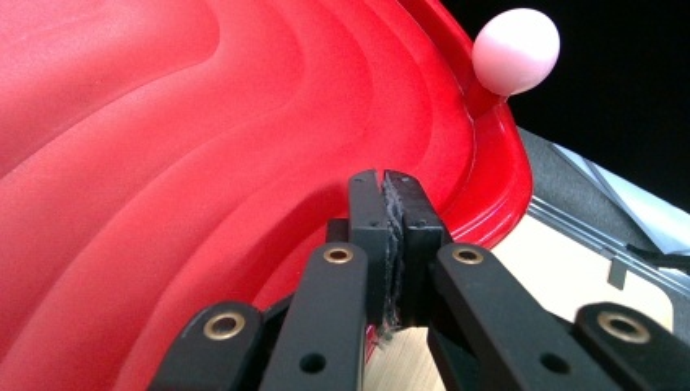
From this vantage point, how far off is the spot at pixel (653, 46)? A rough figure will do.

54 cm

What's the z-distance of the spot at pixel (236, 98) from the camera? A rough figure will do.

12 cm

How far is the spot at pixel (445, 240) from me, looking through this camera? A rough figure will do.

8 cm

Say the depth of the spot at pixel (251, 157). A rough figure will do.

12 cm

